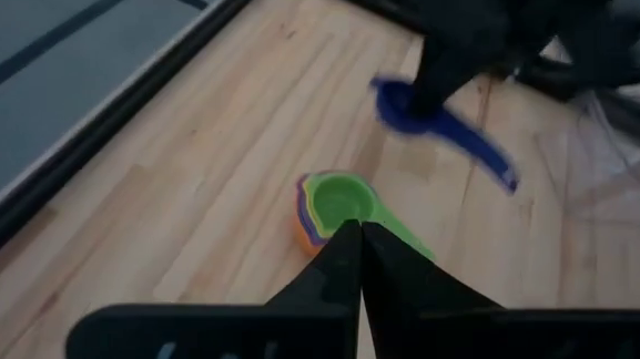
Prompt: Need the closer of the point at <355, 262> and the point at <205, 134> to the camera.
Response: The point at <355, 262>.

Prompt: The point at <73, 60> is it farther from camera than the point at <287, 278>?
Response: Yes.

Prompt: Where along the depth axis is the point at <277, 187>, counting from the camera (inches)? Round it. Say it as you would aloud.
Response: Sixteen inches.

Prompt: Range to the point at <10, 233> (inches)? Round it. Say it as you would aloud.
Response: Thirteen inches.

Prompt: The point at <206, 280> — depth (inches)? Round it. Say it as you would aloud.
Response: Thirteen inches.

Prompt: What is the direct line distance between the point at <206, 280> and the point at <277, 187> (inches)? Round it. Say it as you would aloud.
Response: Five inches.

